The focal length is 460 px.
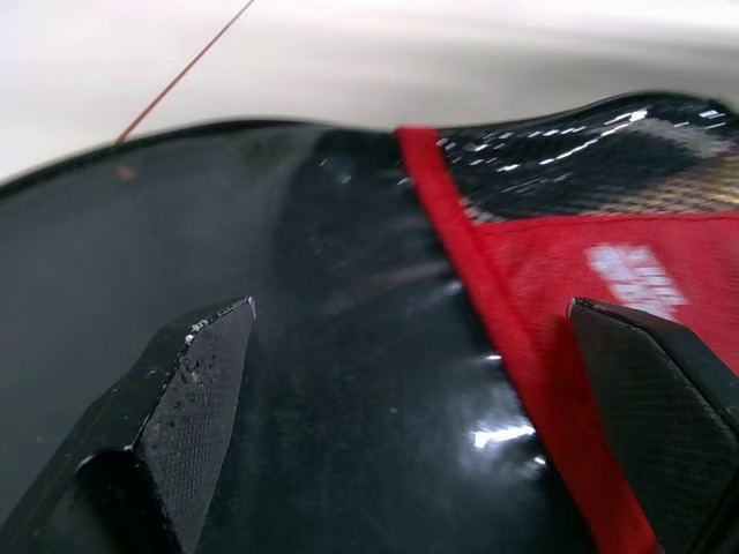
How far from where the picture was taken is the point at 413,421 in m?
0.10

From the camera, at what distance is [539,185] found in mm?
139

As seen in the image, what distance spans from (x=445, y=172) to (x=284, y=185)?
4.9cm

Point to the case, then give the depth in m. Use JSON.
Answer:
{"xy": [346, 289], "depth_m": 0.117}

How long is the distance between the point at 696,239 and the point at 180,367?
5.20 inches

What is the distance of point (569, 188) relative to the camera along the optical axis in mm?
138

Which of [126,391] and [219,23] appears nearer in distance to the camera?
[126,391]

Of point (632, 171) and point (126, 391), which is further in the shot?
point (632, 171)

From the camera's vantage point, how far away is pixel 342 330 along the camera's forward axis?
0.11 meters

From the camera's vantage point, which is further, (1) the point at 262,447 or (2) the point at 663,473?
(1) the point at 262,447

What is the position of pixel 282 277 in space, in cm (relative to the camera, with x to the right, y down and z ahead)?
(-2.3, 0.0, 11.9)

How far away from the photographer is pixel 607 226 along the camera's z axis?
125 mm

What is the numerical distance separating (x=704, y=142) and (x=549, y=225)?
0.243 ft

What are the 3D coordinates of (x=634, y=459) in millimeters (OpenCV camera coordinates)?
(44, 31, 76)

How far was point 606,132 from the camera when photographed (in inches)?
5.93

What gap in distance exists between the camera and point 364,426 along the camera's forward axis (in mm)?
96

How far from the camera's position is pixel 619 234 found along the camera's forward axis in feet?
0.40

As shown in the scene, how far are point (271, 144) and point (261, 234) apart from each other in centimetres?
3.5
